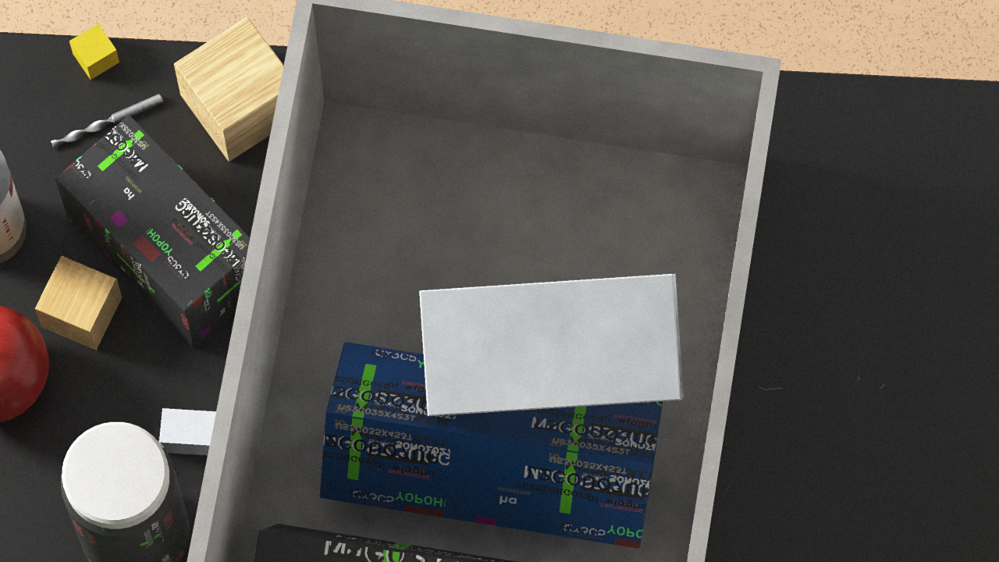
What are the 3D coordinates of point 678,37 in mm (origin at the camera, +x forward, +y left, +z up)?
(3681, -162, 221)

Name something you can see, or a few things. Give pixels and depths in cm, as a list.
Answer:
- cube (78, 303): 258.2 cm

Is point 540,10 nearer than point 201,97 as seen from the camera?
No

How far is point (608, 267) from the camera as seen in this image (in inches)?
103.39

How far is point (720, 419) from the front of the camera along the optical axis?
2.419 meters

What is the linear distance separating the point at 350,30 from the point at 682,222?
261 mm

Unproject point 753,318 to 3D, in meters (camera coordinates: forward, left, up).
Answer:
(2.618, -0.163, -0.024)

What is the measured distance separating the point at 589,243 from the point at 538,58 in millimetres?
156

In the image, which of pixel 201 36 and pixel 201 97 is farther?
pixel 201 36

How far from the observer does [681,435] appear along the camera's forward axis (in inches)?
101.97

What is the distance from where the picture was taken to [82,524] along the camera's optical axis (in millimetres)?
2448

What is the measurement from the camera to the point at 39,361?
255.7 cm

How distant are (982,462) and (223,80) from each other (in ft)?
1.778

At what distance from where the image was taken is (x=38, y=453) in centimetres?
259.1

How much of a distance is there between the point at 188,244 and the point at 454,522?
0.796 feet

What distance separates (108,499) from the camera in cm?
243.2

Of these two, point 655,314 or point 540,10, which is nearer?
point 655,314

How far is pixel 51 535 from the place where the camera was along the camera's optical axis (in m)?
2.574
